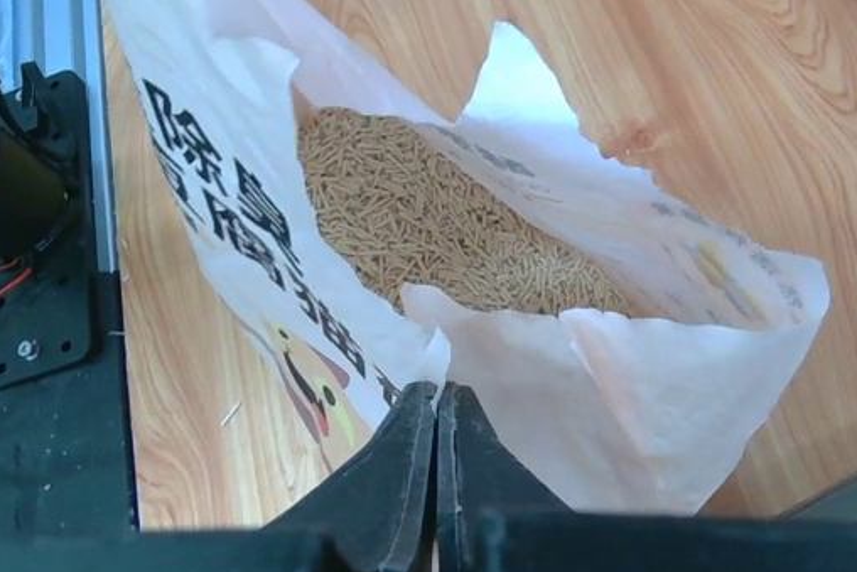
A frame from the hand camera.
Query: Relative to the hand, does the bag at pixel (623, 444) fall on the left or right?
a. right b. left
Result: a
